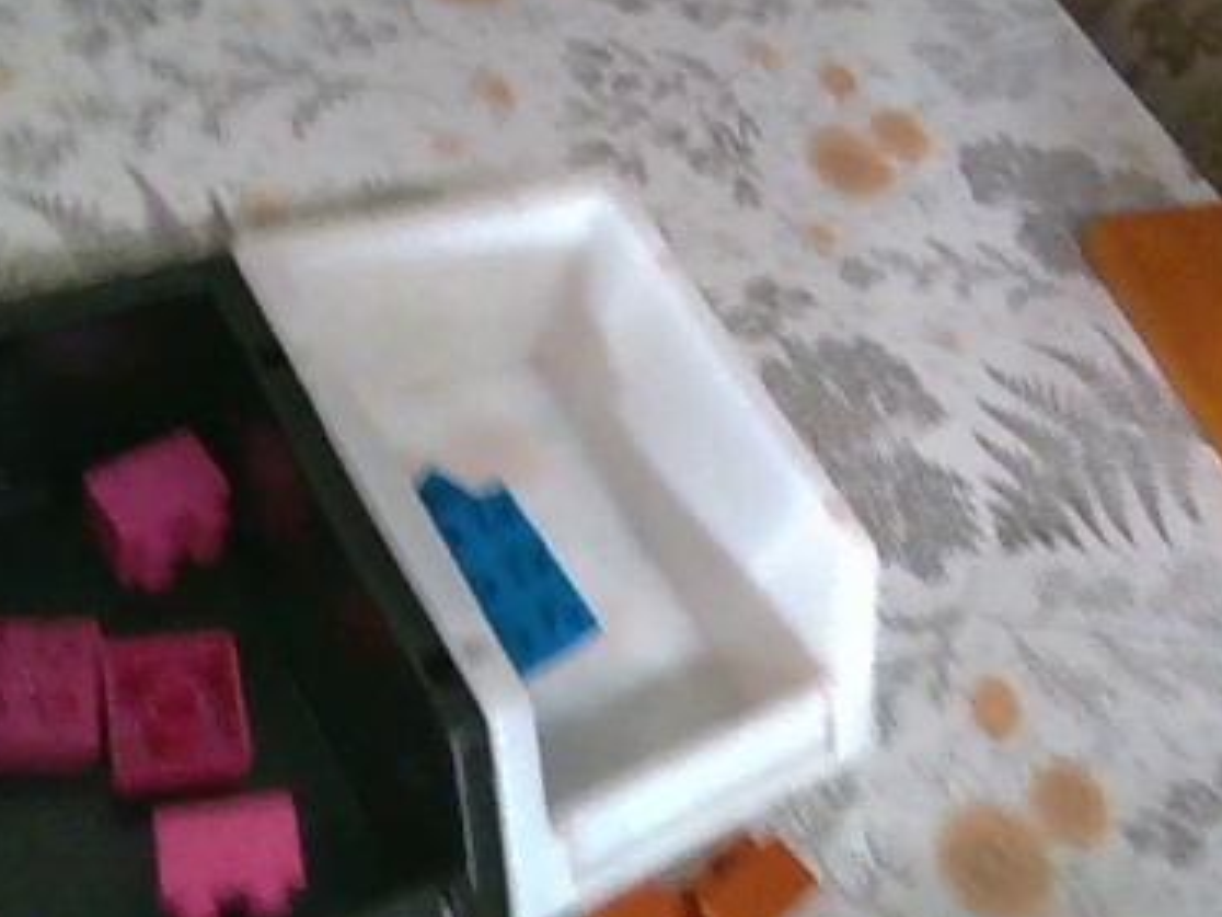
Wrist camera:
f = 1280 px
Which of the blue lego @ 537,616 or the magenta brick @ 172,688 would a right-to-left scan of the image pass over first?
The blue lego
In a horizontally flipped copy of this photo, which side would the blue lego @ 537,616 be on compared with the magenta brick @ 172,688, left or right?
Left
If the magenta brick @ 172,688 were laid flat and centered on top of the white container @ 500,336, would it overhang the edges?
No
